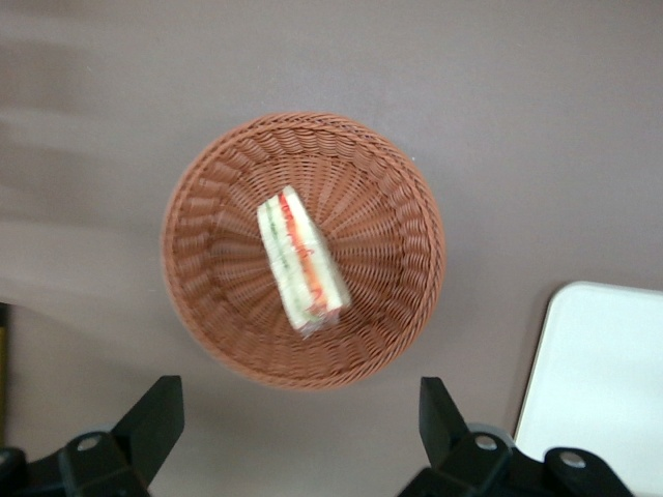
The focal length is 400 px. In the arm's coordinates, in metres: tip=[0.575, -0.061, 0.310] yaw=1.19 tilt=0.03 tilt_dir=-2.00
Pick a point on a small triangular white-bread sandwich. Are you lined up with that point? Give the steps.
Small triangular white-bread sandwich: pixel (300, 263)
Where the gripper would land: (325, 277)
Offset right in the picture ≈ -0.022 m
Offset up in the picture ≈ 0.010 m
Picture right, in the arm's axes = (cos(yaw), sin(yaw)) = (cos(1.19), sin(1.19)) = (0.372, 0.928)
Picture up, in the arm's axes = (-sin(yaw), cos(yaw)) = (-0.928, 0.372)
Move = offset right × picture right + offset up × picture up = -0.022 × (0.372, 0.928) + 0.010 × (-0.928, 0.372) = (-0.017, -0.017) m
Target = tip + move = (0.575, -0.061) + (-0.017, -0.017) = (0.558, -0.078) m
Length of the move = √((-0.017)² + (-0.017)²) = 0.024 m
Lined up (within 0.02 m)? 0.024 ≥ 0.02, so no
